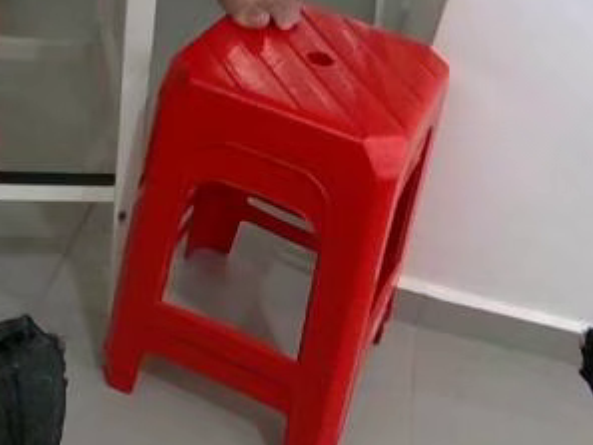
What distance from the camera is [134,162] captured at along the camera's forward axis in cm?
89.8

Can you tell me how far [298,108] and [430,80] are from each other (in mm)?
165

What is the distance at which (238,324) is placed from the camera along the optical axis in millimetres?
1126

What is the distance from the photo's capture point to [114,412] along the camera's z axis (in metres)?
0.984

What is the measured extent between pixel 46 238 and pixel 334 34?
570 mm

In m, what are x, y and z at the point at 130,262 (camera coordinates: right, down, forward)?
(-0.184, 0.045, 0.895)

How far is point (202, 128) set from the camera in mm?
784

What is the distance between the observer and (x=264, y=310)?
115.7 cm

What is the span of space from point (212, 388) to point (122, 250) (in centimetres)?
22.2

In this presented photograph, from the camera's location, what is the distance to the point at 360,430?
103.7 cm

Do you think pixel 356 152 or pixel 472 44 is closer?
pixel 356 152

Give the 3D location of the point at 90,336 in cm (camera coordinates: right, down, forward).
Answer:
(-27.6, 15.3, 107.3)

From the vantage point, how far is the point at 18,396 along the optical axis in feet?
0.278

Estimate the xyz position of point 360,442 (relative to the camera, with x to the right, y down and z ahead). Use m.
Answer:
(0.080, 0.279, 1.022)

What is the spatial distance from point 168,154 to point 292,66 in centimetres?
15.0

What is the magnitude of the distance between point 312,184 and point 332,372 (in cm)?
21.4

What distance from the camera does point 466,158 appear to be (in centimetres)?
102.7

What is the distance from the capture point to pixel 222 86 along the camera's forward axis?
766 millimetres

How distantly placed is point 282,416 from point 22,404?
968 millimetres
